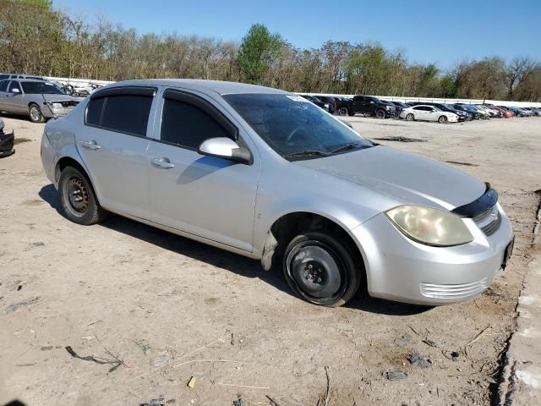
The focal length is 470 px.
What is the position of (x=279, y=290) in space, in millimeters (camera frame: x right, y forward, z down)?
(76, 3980, 748)

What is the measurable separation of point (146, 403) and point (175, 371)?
0.31 m

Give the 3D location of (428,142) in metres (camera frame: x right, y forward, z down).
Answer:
(6.29, 18.59, -2.41)

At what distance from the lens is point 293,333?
10.8ft

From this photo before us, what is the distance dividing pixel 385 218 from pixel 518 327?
53.2 inches

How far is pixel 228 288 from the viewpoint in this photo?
3992 mm

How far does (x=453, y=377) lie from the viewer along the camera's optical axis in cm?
285

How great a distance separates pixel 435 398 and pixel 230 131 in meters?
2.47

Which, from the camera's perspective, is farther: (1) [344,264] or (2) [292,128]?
(2) [292,128]

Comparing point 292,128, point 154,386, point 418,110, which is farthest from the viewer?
point 418,110

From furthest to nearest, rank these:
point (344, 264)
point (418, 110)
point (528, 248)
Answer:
point (418, 110) > point (528, 248) > point (344, 264)

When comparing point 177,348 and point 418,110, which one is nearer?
point 177,348

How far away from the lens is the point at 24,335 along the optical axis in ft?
10.4

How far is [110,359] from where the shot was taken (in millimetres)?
2916

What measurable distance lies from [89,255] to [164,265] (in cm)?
80

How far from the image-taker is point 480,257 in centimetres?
318

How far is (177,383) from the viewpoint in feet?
8.89

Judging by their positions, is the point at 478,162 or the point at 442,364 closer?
the point at 442,364

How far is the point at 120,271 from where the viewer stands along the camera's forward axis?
13.9ft

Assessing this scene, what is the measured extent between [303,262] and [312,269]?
0.08 meters

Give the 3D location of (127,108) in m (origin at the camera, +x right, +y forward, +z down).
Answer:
(-1.45, 4.73, -0.96)

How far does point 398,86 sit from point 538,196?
73.0 m

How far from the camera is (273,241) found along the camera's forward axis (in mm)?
3785
